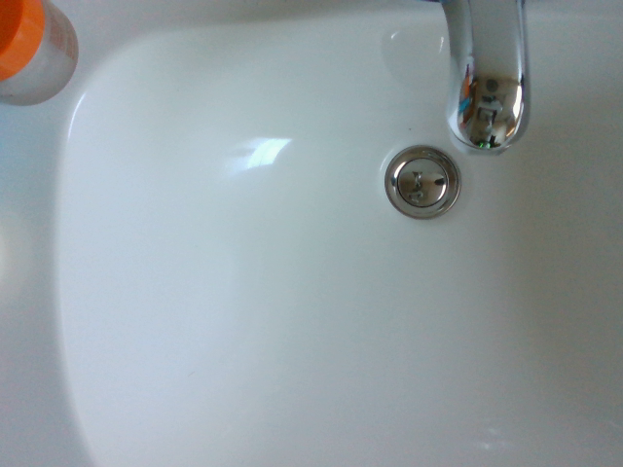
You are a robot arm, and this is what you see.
Operator: Work out how far the point at (321, 14) is from the camera's viewpoint.
a: 65.5 centimetres
b: 30.5 centimetres
Robot: b
Operator: Estimate depth: the point at (333, 52).
a: 15.6 centimetres
b: 31.3 centimetres
c: 63.1 centimetres
Robot: b
Operator: Determine whether the point at (322, 57) is positioned at a distance of less than 40 centimetres from the camera.
a: No
b: Yes
Robot: b
